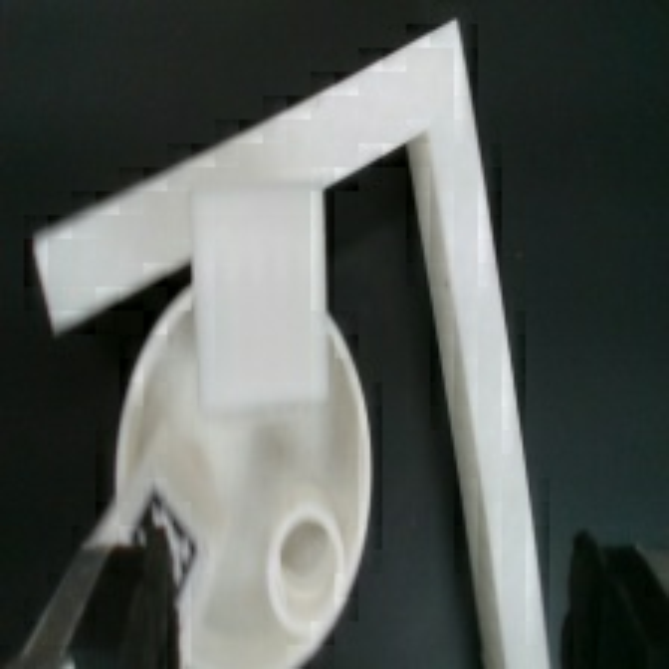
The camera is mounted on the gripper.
From where this photo was taken, how far away is point (267, 509), in centimeters? Answer: 21.6cm
How long would a straight line from point (503, 577) to point (300, 37) be, in centimeters? Answer: 16.3cm
What's the 3D distance point (371, 31) to point (267, 509), in centimeters? Answer: 13.2cm
Are the camera and point (25, 58) separated by more than 40cm? Yes or no? Answer: No
Point (503, 577) is how far from the camera, in centimeters? Answer: 21.1cm
